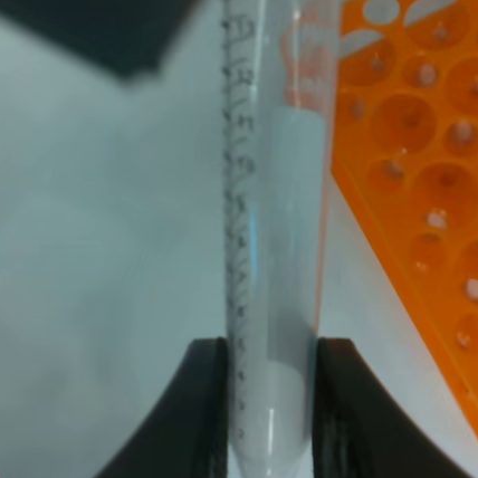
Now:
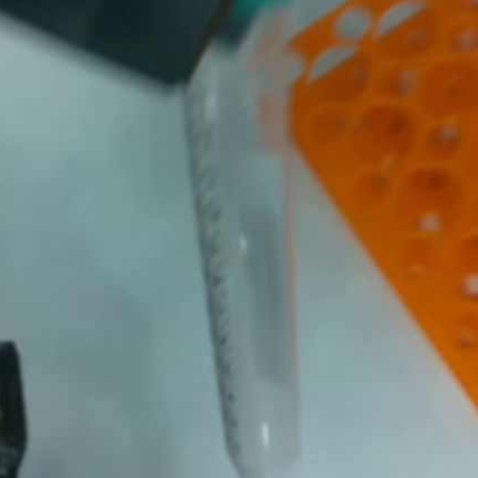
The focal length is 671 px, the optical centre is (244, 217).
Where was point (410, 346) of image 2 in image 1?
[399, 349]
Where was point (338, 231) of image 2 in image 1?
[338, 223]
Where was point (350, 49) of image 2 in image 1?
[374, 35]
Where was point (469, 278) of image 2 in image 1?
[475, 282]
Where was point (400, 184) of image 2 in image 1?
[414, 178]
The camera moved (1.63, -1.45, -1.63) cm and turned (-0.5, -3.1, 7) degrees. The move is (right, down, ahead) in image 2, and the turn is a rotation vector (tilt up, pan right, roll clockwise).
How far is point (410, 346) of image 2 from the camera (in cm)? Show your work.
Match in image 1: (399, 349)
Lens distortion: small
Without the rotation = (399, 349) rotated by (0.5, 3.1, -7) degrees = (452, 322)
Shift in x = 452 − 410 = 42 px
Pixels from centre = 452 − 244 = 208 px
Depth = (focal length × move right − pixels from centre × move ahead) ÷ shift = (671 × 1.63 − 208 × (-1.63)) ÷ 42 = (1093.73 − (-339.04)) ÷ 42 = 1432.77 ÷ 42 = 34.1 cm
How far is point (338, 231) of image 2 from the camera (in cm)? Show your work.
Match in image 1: (338, 223)
Lens distortion: small
Without the rotation = (338, 223) rotated by (0.5, 3.1, -7) degrees = (375, 203)
Shift in x = 375 − 338 = 37 px
Pixels from centre = 375 − 244 = 131 px
Depth = (focal length × move right − pixels from centre × move ahead) ÷ shift = (671 × 1.63 − 131 × (-1.63)) ÷ 37 = (1093.73 − (-213.53)) ÷ 37 = 1307.26 ÷ 37 = 35.3 cm
